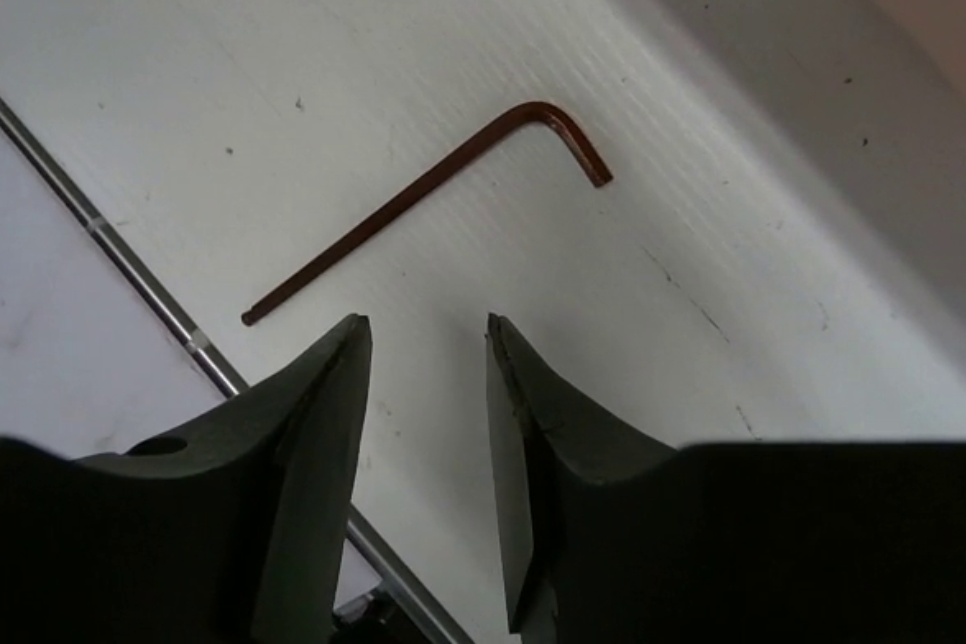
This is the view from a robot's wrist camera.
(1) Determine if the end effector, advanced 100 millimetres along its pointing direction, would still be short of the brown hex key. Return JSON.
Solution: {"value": false}
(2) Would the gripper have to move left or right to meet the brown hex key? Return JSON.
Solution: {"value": "right"}
